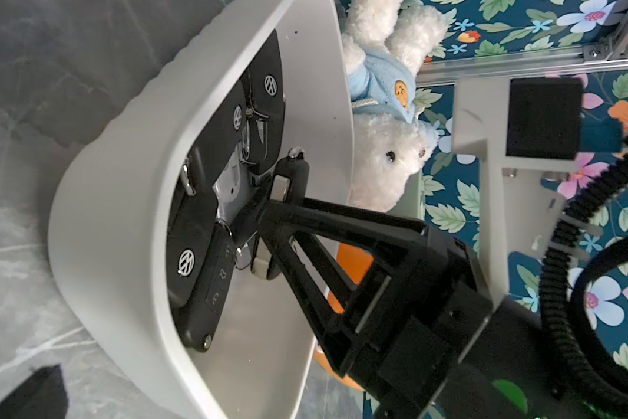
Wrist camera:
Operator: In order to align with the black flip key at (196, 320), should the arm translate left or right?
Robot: Left, no doubt.
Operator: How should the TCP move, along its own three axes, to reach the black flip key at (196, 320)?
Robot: Shift 33 mm to the left, 69 mm down and 83 mm forward.
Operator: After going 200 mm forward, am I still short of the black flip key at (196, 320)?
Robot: no
